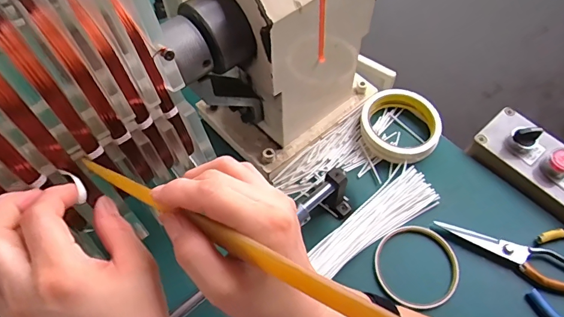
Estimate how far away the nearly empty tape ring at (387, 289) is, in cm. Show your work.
Edges: (373, 267), (459, 267)
Actual span ≈ 8.5 cm
Span in the image = 459 - 373 = 86 px
Focal length ≈ 410 px
Distance = focal length × actual span / span in the image = 410 × 8.5 / 86 = 40.5 cm
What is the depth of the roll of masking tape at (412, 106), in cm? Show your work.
Edges: (360, 126), (442, 126)
Actual span ≈ 9.5 cm
Span in the image = 442 - 360 = 82 px
Distance = focal length × actual span / span in the image = 410 × 9.5 / 82 = 47.5 cm
